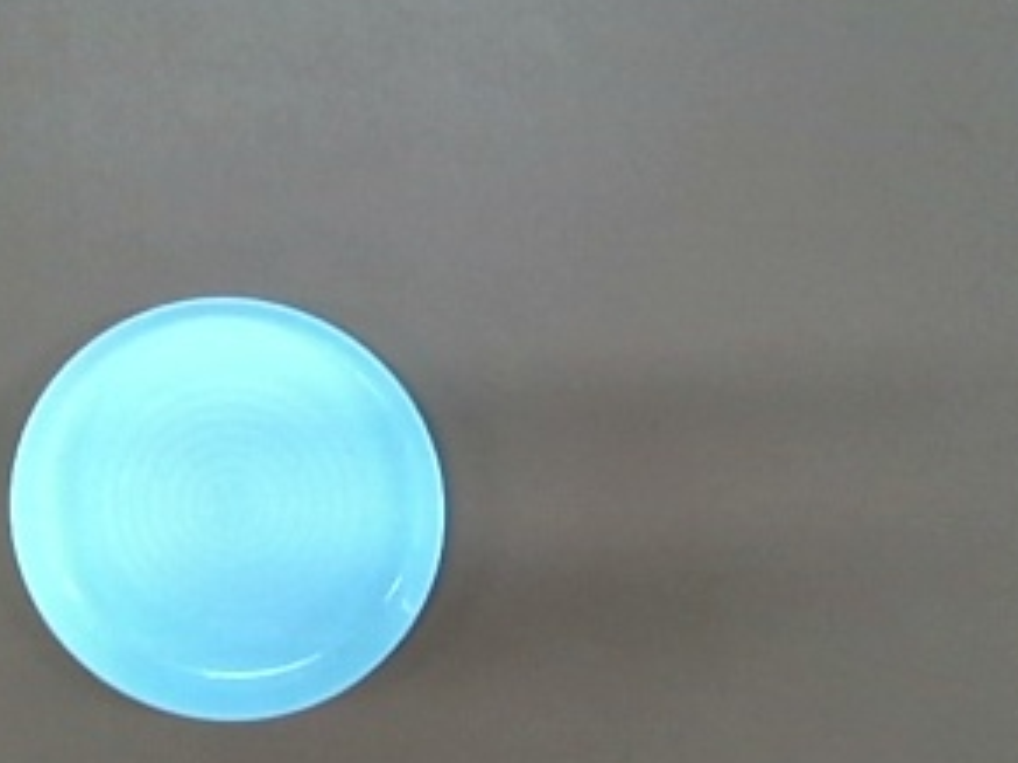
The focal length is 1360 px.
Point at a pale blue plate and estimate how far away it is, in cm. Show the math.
Position in the image: (229, 481)
Edges: (12, 509), (442, 509)
Span in pixels = 442 - 12 = 430 px
Physical span: about 18.5 cm
Distance = focal length * physical span / span in pixels = 1360 * 18.5 / 430 = 58.5 cm
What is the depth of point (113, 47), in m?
0.56
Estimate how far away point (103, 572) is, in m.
0.60
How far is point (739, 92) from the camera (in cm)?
55.7
